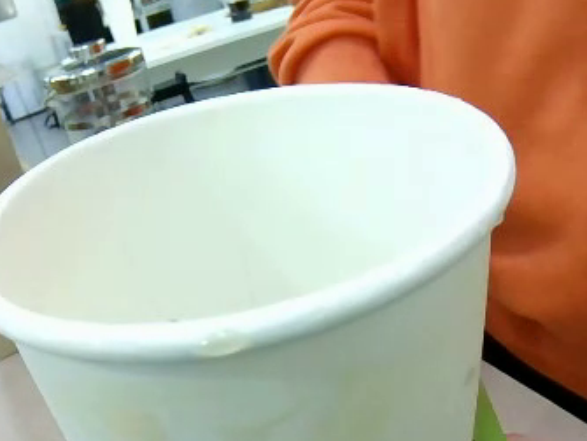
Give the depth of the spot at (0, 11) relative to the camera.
About 5395 mm.
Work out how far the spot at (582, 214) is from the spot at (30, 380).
Close to 359 mm.
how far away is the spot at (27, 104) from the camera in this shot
Roughly 5597 mm from the viewpoint.
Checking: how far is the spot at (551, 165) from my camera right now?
Roughly 275 mm from the viewpoint.
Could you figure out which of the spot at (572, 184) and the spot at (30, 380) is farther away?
The spot at (30, 380) is further.
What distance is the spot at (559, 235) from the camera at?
283 mm from the camera.
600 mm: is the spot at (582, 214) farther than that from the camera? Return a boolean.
false
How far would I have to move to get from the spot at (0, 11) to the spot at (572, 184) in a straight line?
About 6204 mm.
